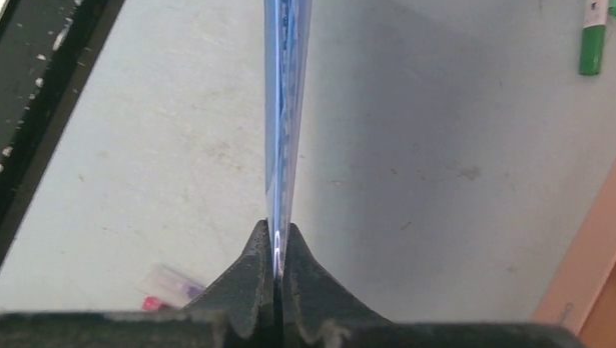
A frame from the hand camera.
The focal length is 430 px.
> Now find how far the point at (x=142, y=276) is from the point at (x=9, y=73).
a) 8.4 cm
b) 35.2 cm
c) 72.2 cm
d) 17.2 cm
d) 17.2 cm
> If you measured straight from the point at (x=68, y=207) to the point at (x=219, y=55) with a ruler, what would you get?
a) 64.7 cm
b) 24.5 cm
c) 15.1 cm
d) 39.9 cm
c) 15.1 cm
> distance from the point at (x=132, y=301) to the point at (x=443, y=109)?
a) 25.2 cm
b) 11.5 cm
a) 25.2 cm
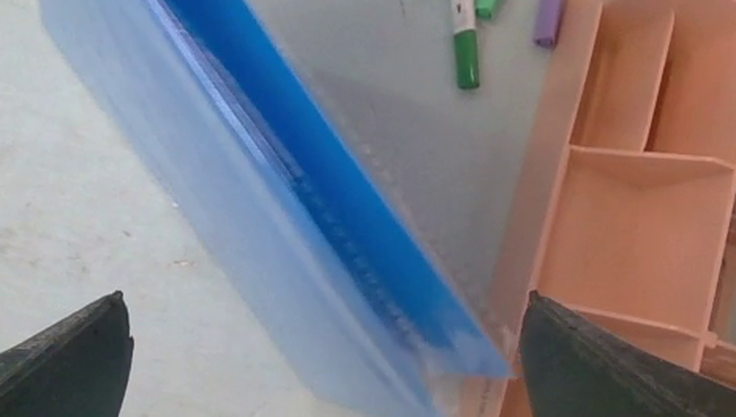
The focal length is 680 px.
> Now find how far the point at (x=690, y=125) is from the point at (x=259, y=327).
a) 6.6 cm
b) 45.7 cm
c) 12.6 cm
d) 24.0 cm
d) 24.0 cm
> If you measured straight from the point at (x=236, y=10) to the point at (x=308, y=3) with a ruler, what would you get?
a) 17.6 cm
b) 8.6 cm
a) 17.6 cm
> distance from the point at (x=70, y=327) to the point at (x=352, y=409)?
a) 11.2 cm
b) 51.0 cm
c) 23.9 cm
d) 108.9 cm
c) 23.9 cm
